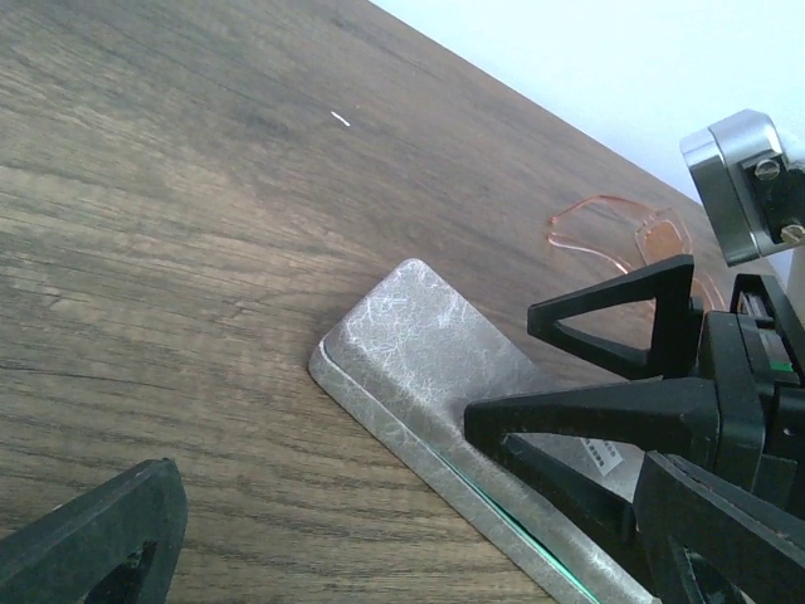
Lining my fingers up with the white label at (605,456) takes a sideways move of 86mm right.
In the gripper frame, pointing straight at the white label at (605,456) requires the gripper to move down.
